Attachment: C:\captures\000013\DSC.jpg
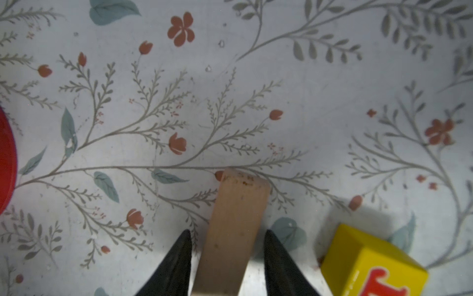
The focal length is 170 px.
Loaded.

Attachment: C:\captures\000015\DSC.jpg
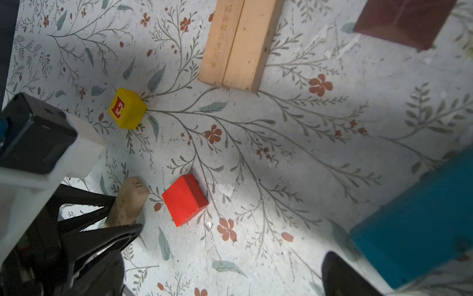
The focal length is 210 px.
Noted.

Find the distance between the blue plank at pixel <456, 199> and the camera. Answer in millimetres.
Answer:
Approximately 109 mm
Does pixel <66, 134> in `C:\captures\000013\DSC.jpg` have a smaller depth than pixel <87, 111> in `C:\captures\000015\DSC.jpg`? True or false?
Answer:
True
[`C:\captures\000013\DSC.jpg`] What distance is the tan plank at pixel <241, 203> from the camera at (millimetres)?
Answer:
Approximately 83 mm
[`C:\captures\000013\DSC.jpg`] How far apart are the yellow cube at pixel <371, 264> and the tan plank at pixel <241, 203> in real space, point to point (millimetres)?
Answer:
Approximately 61 mm
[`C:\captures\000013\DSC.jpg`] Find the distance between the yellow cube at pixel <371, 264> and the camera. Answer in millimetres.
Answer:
Approximately 72 mm
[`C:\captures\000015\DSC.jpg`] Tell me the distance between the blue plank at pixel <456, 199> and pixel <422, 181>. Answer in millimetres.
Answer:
Approximately 14 mm
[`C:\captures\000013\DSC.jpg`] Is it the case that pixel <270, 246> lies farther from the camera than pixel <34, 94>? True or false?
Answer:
False
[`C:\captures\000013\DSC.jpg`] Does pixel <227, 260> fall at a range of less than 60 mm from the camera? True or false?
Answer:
False
